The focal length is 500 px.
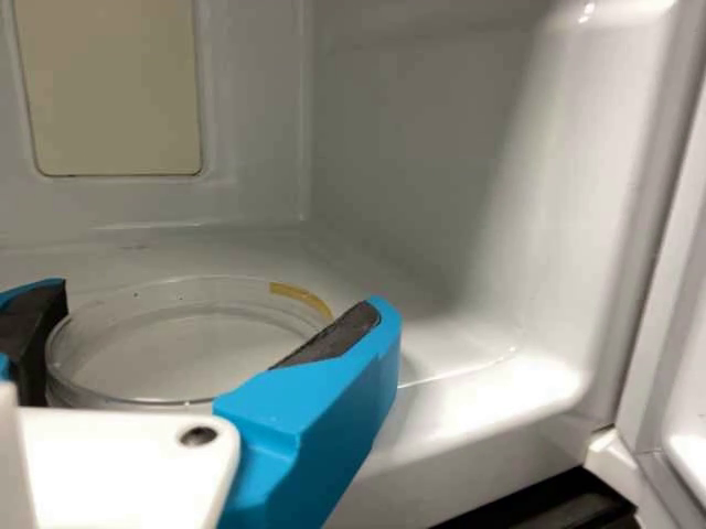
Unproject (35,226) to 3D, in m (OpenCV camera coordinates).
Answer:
(-0.211, -0.025, 0.332)

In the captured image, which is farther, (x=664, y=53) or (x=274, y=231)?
(x=274, y=231)

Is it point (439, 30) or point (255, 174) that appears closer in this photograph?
point (439, 30)

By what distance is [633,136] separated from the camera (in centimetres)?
15.9

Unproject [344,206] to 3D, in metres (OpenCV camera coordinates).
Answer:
(-0.006, -0.040, 0.350)

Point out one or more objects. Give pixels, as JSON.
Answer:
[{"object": "petri dish", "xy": [182, 341]}]

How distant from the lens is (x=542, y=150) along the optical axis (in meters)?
0.19

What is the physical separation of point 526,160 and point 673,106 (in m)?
0.06

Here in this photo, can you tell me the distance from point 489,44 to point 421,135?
0.06m

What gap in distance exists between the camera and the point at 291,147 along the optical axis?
37.4 cm

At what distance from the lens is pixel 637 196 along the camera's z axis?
162mm

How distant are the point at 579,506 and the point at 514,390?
5.0 centimetres

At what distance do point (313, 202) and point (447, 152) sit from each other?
0.16 metres

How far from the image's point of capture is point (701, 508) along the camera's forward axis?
0.15m

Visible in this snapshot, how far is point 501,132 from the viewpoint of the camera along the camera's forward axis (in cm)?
21.2

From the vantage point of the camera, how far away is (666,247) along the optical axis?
166 millimetres

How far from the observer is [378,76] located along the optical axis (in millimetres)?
299

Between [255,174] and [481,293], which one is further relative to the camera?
[255,174]
